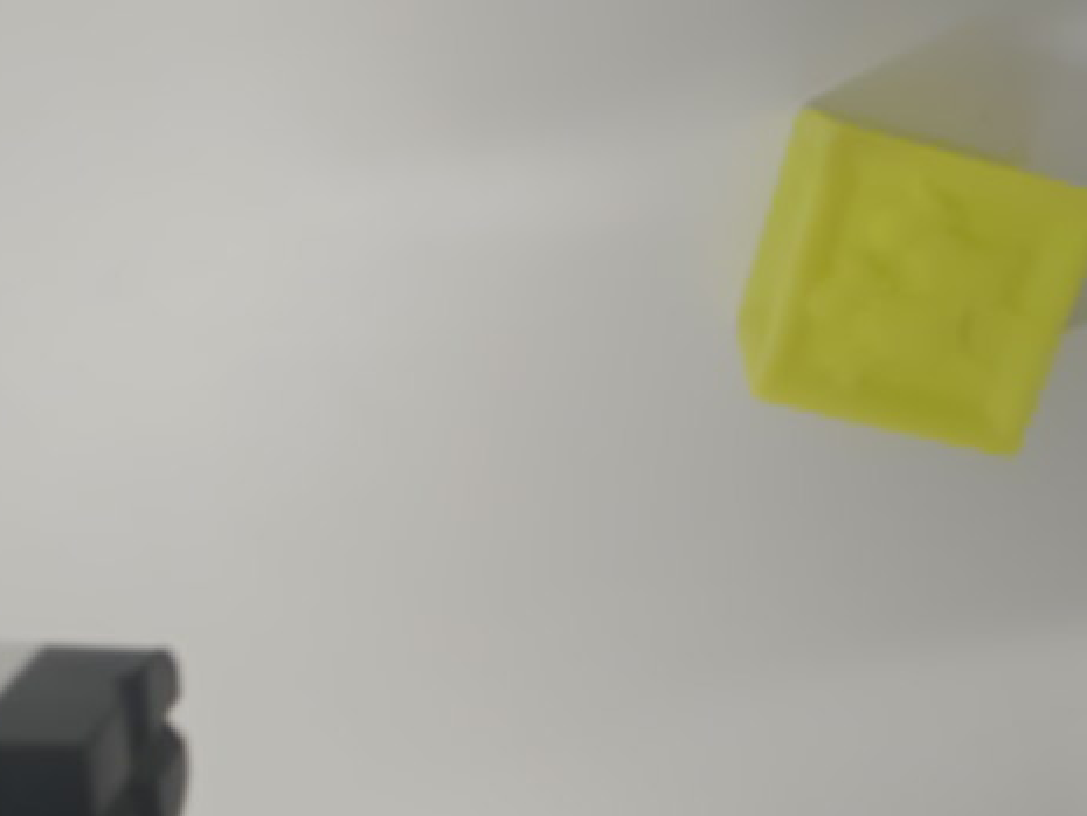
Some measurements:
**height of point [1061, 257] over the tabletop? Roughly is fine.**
5 cm

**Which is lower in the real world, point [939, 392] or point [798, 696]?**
point [798, 696]

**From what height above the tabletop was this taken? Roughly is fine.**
27 cm

